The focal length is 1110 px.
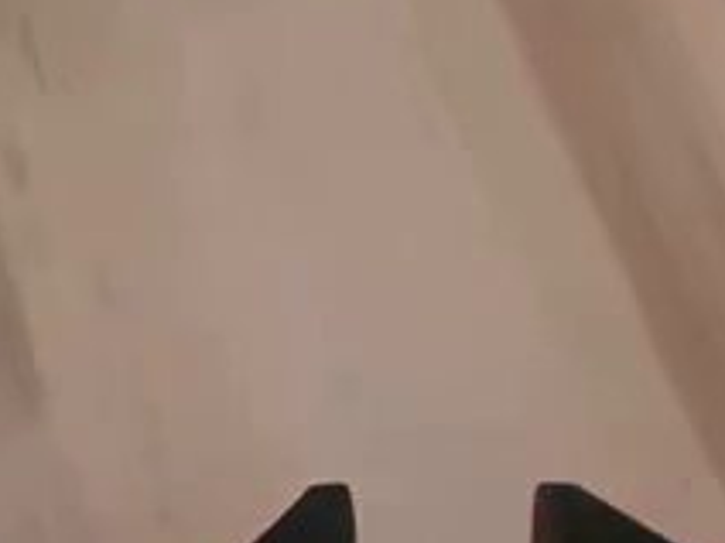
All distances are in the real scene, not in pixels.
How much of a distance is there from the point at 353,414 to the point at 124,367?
0.137 feet

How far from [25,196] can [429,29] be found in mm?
85

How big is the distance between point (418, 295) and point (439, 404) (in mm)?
21

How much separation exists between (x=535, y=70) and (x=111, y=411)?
0.107 metres

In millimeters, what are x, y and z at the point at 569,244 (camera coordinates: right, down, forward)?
(40, -5, 217)

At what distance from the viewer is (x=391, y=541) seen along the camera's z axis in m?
0.196

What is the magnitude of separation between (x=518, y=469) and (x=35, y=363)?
8.9cm

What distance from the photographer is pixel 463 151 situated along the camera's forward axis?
0.219m

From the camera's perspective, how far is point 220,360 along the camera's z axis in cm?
20.0

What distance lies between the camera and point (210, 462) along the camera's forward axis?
19.5 centimetres

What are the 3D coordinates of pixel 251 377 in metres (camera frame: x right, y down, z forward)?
(-0.020, 0.019, 0.200)

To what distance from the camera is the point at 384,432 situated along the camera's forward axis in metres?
0.201

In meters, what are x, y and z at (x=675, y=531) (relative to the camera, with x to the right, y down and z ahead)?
(0.058, 0.048, 0.205)

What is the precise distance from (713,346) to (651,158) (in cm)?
4.0

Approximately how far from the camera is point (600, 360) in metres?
0.212

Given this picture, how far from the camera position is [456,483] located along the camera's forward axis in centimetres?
20.1

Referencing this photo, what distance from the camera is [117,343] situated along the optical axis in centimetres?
19.8

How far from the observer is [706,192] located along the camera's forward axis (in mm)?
225
